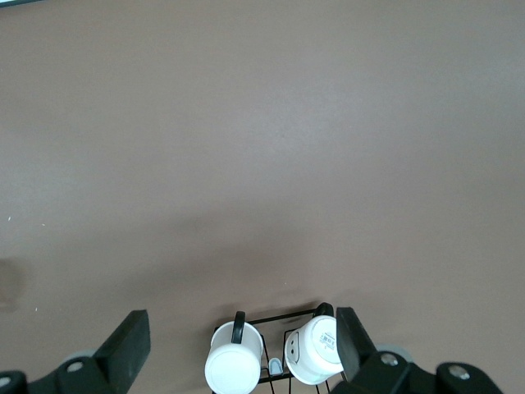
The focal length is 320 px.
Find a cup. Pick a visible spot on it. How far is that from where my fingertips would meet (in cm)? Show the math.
Where the fingertips would meet: at (243, 313), depth ~ 16.4 cm
Cup: at (232, 369), depth ~ 48.9 cm
Forward = object depth - fingertip depth = 48.9 - 16.4 = 32.5 cm
Right of the fingertips ~ -3.9 cm
Down from the fingertips ~ 20.6 cm
Straight-line distance = sqrt(forward**2 + right**2 + down**2) = sqrt(32.5**2 + (-3.9)**2 + 20.6**2) = 38.7 cm
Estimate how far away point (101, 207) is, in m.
0.604
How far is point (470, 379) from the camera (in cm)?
9.1
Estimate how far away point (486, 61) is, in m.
0.588
